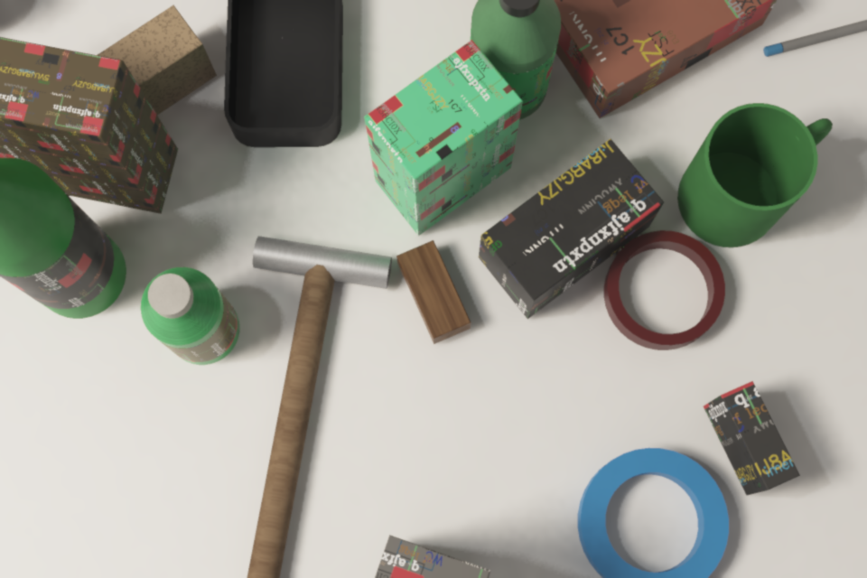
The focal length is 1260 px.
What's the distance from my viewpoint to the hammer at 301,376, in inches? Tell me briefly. That's 39.0 inches.
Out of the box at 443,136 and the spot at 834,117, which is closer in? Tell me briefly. That's the box at 443,136.
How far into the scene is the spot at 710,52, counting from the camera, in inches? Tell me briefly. Estimated at 42.0 inches.
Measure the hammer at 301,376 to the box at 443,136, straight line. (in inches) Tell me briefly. My estimate is 9.0 inches.
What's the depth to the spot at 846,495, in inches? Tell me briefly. Close to 39.1 inches.
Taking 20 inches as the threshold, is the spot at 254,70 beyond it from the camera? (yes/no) yes
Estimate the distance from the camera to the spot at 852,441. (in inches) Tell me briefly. About 39.4 inches from the camera.
